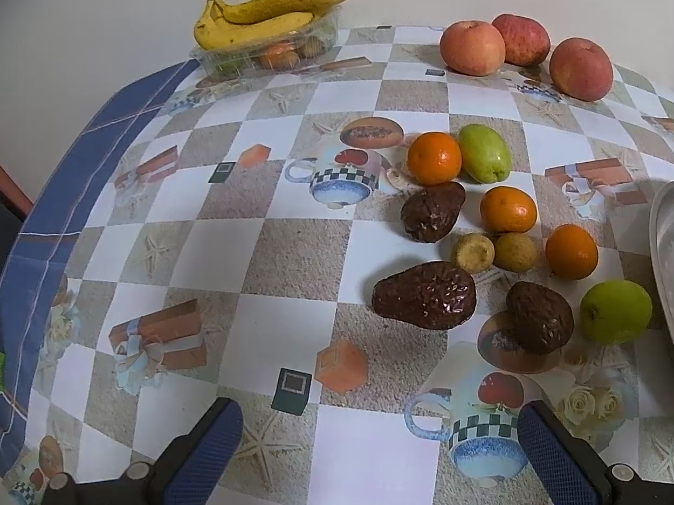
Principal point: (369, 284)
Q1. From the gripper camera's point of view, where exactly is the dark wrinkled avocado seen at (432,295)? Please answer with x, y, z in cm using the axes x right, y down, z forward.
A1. (2.8, -0.4, 16.6)

